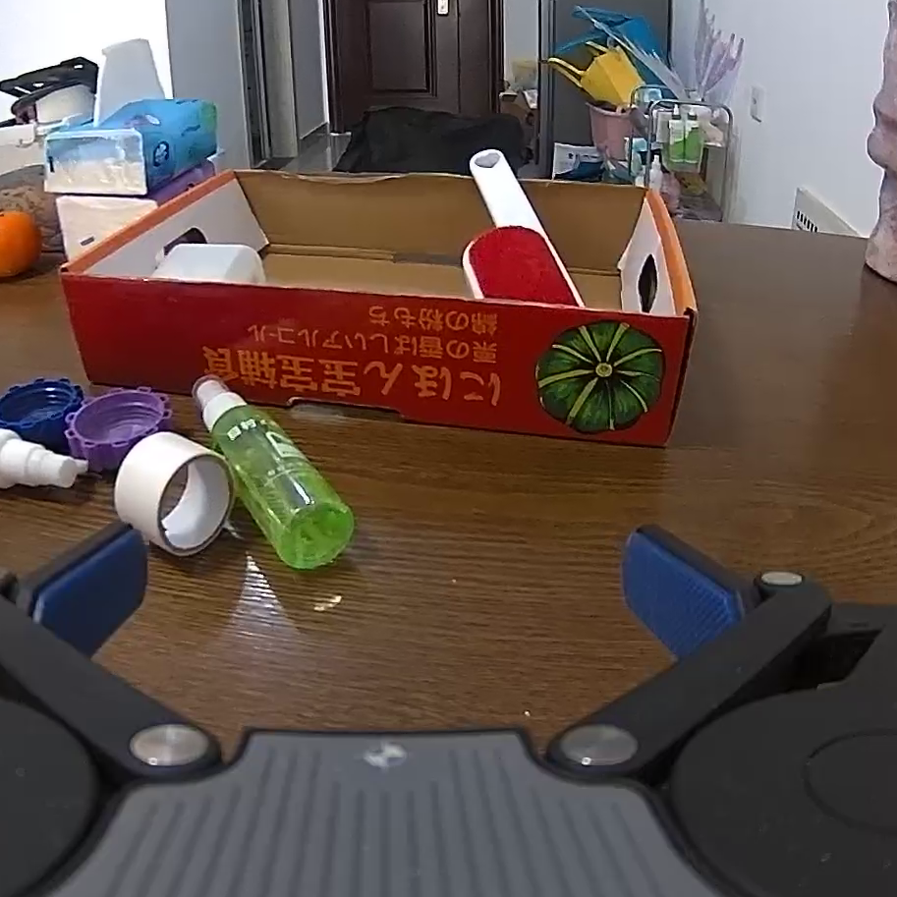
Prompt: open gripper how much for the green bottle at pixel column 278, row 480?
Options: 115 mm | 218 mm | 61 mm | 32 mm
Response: 32 mm

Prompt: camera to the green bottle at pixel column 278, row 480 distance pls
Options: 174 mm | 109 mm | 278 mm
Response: 278 mm

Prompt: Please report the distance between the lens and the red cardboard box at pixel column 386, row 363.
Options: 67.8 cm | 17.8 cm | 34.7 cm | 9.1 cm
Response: 34.7 cm

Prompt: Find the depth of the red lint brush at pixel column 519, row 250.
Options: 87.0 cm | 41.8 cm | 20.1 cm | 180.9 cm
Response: 41.8 cm

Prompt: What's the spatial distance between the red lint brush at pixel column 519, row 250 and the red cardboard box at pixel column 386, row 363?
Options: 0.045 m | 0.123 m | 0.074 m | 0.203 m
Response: 0.123 m

